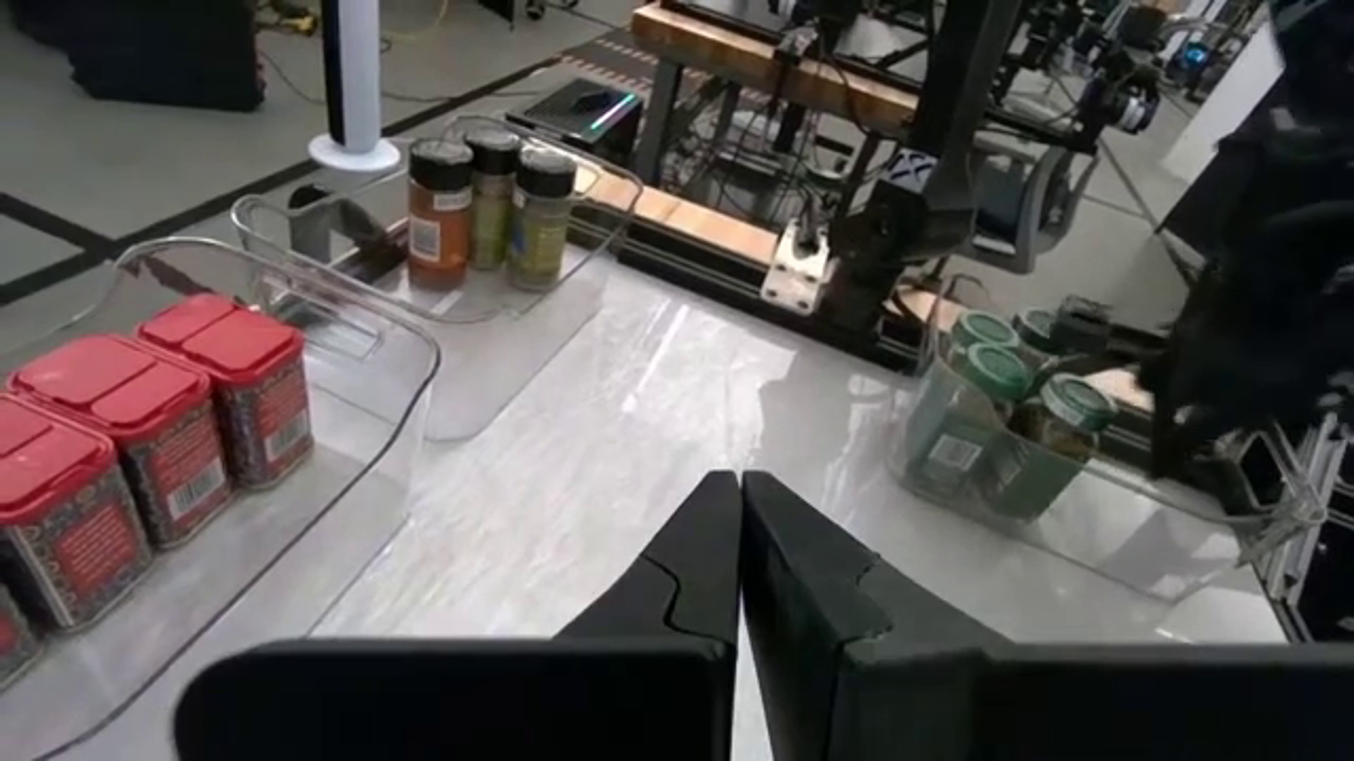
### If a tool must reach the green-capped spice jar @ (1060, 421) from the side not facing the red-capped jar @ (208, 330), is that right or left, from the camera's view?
Right

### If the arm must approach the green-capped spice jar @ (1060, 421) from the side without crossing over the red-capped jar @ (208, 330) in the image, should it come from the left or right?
Right

